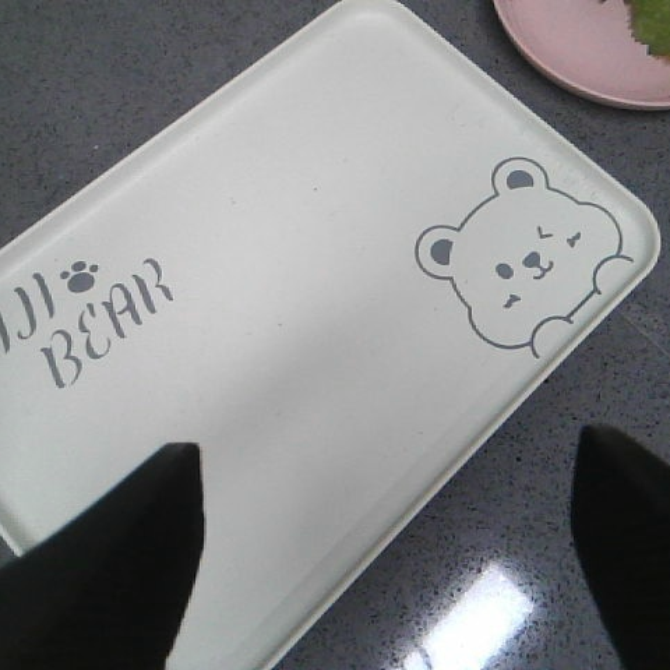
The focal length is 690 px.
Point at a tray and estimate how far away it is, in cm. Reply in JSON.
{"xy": [334, 272], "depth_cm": 40.9}
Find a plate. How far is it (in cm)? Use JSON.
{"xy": [578, 42], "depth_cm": 46.6}
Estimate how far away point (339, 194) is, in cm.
42.6
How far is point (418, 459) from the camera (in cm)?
37.2
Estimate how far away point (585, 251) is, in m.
0.417
